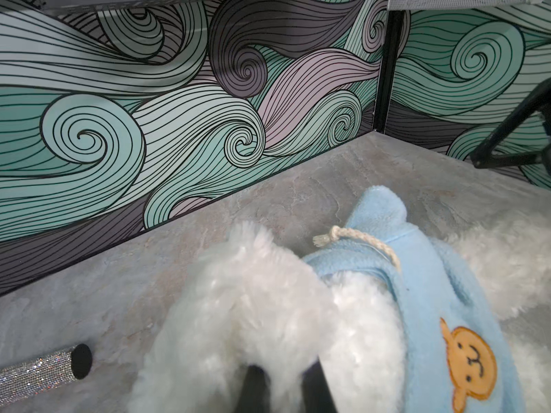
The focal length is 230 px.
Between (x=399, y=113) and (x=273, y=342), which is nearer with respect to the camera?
(x=273, y=342)

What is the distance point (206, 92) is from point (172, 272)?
34.1 centimetres

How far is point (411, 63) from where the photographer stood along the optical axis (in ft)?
2.145

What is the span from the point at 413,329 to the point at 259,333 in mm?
87

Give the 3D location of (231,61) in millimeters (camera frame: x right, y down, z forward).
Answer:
(-90, -280, 491)

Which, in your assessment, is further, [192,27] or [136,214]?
[136,214]

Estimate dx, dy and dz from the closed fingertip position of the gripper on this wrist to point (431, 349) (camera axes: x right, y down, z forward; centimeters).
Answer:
(7.7, 1.4, 2.0)

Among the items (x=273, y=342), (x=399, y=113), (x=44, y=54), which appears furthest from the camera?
(x=399, y=113)

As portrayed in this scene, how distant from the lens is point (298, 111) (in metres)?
0.629

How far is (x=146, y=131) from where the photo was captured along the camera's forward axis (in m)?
0.463

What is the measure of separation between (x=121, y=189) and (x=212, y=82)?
27.7cm

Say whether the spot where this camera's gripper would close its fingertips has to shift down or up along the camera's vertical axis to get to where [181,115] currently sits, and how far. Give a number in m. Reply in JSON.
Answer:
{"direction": "up", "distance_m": 0.226}

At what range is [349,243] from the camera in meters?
0.142

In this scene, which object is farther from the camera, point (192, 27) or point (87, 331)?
point (192, 27)

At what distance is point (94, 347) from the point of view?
0.319 metres

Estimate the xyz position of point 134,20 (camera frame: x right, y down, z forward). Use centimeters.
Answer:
(-22.8, -28.0, 38.7)

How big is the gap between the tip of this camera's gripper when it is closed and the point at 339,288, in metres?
0.044

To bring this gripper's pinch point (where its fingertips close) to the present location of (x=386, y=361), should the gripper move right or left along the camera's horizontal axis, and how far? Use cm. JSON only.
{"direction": "right", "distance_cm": 5.0}

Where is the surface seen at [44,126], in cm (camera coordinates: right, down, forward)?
(-37.1, -12.0, 38.4)

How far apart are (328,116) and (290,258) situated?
2.202 feet

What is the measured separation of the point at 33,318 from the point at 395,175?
726 mm

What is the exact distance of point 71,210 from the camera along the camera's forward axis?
44.7 centimetres

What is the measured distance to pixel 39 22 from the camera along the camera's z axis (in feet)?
1.112

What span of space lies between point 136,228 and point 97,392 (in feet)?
1.012

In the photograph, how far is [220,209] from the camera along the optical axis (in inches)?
20.69

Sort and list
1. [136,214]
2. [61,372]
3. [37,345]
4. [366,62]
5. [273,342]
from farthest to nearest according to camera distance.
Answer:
[366,62] > [136,214] > [37,345] > [61,372] > [273,342]

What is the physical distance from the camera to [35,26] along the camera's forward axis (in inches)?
13.34
